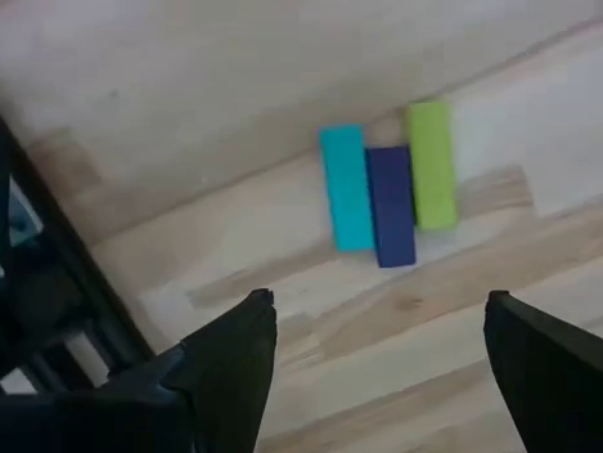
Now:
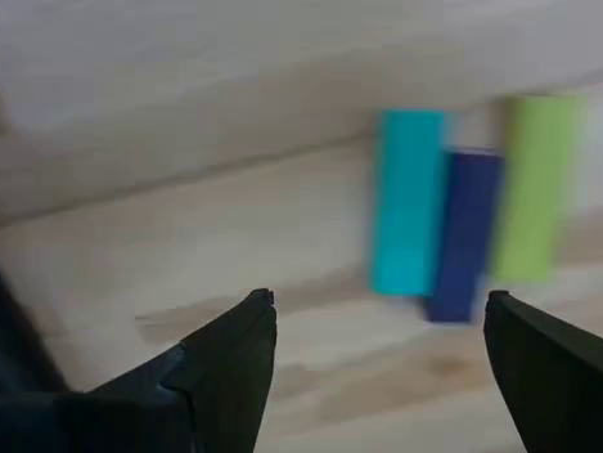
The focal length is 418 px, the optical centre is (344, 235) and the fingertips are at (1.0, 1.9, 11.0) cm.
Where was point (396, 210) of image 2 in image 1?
[340, 194]
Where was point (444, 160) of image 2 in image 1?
[365, 154]
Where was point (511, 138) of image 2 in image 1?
[408, 133]
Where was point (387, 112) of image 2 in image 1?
[322, 131]
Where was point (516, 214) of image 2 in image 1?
[422, 182]
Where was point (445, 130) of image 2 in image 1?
[364, 135]
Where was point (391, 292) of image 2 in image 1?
[350, 250]
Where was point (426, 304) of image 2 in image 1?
[377, 255]
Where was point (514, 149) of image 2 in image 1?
[411, 140]
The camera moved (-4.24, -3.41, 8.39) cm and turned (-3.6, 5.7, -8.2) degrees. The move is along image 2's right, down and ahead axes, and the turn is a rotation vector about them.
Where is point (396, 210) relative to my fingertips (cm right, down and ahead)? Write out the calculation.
In image 1: (340, 194)
Lens distortion: small
With the camera's turn undone = (340, 194) rotated by (3.6, -5.7, 8.2) degrees = (306, 164)
Parallax in x = 306 - 396 = -90 px
Pixels from centre = 306 - 344 = -38 px
Depth = (focal length * move right - pixels from centre * move ahead) / parallax = (418 * (-4.24) - (-38) * 8.39) / (-90) = (-1772.32 - (-318.82)) / (-90) = -1453.5 / (-90) = 16.1 cm
Right of the camera = (x - centre x) * depth / focal length = (396 - 344) * 16.1 / 418 = 2.0 cm
Down from the camera = (y - centre y) * depth / focal length = (210 - 235) * 16.1 / 418 = -1.0 cm
From the fingertips = (right, down, depth) - fingertips = (2.0, -1.0, 16.1) - (1.0, 1.9, 11.0) = (1.0, -2.9, 5.1) cm
Would closing now pinch that exact spot? no
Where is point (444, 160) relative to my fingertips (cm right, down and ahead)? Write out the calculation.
In image 1: (365, 154)
Lens distortion: small
With the camera's turn undone = (365, 154) rotated by (3.6, -5.7, 8.2) degrees = (337, 127)
Parallax in x = 337 - 444 = -107 px
Pixels from centre = 337 - 344 = -7 px
Depth = (focal length * move right - pixels from centre * move ahead) / parallax = (418 * (-4.24) - (-7) * 8.39) / (-107) = (-1772.32 - (-58.73)) / (-107) = -1713.59 / (-107) = 16.0 cm
Right of the camera = (x - centre x) * depth / focal length = (444 - 344) * 16.0 / 418 = 3.8 cm
Down from the camera = (y - centre y) * depth / focal length = (160 - 235) * 16.0 / 418 = -2.9 cm
From the fingertips = (right, down, depth) - fingertips = (3.8, -2.9, 16.0) - (1.0, 1.9, 11.0) = (2.8, -4.8, 5.0) cm
Would closing now pinch that exact spot? no
